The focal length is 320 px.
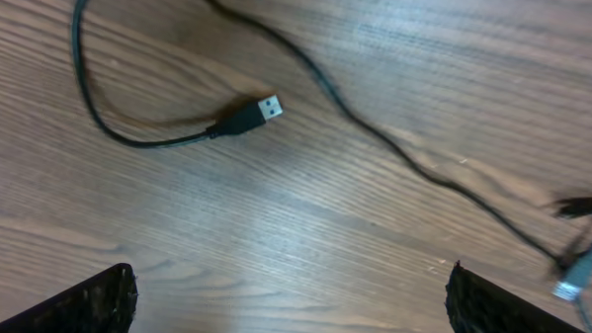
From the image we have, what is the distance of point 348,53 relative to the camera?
0.622 ft

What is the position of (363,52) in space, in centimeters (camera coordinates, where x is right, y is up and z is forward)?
(4.0, 6.7, 18.9)

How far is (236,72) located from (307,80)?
0.043 m

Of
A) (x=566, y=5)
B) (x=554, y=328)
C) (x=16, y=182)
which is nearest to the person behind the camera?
(x=554, y=328)

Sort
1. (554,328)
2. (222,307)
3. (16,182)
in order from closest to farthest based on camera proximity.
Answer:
(554,328) < (16,182) < (222,307)

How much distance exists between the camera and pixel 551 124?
207mm

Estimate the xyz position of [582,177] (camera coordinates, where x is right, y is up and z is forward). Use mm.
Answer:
(201, -8, 223)

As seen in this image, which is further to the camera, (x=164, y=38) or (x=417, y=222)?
(x=417, y=222)

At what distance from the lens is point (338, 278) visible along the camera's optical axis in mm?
263

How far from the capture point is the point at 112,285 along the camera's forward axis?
0.083m

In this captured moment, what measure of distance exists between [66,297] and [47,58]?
0.601ft

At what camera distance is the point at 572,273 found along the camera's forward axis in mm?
254

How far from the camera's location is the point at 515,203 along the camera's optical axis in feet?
0.761

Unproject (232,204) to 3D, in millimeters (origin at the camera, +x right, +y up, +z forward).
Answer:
(-46, -27, 234)

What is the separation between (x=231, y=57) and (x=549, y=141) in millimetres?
213

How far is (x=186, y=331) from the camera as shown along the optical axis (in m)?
0.292

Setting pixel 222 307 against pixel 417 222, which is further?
pixel 222 307

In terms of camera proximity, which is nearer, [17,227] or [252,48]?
[252,48]

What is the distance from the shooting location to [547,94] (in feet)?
0.652

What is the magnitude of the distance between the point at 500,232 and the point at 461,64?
0.445 feet

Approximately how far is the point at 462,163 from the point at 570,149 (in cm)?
7.2

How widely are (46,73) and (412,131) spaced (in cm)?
23.2

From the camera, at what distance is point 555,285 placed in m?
0.265
